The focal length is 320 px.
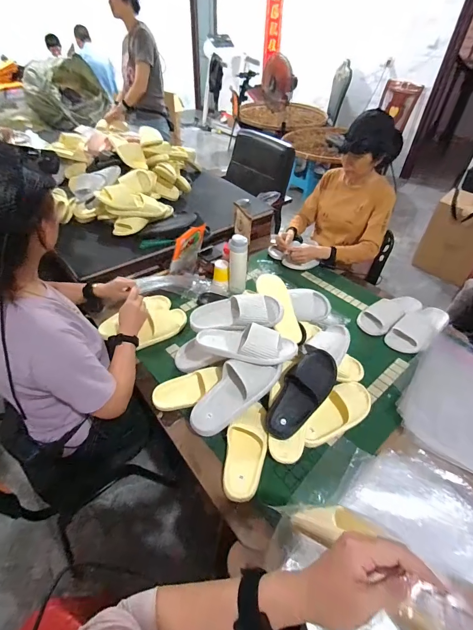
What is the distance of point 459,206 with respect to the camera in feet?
6.088

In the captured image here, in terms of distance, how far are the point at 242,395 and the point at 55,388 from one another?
42.8cm

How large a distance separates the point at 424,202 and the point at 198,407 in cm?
234.6

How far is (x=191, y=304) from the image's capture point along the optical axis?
1135mm

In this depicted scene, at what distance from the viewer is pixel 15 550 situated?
3.514 ft

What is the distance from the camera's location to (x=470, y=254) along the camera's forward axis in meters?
1.802

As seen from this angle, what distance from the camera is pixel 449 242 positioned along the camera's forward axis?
1886mm

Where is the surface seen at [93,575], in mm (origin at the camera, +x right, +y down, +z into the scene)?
(-459, 835, 1019)

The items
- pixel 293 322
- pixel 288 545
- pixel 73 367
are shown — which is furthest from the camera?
pixel 293 322

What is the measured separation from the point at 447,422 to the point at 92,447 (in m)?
0.946

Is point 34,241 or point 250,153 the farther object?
point 250,153

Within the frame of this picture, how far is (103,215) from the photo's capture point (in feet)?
4.167

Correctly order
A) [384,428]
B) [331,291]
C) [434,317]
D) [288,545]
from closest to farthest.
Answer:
[288,545]
[384,428]
[434,317]
[331,291]

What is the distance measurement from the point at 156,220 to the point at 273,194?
777mm

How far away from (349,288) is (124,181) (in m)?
0.992

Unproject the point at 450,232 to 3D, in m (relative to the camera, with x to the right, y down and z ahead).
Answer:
(1.263, -0.488, 1.883)

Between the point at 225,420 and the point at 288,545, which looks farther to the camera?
the point at 225,420

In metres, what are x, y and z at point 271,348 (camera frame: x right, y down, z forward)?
(0.086, 0.084, 0.791)

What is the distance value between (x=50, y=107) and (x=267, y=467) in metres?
2.603

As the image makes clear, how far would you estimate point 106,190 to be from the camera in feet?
3.885

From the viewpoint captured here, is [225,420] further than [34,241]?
Yes

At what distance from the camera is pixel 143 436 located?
3.336ft

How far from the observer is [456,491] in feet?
2.294
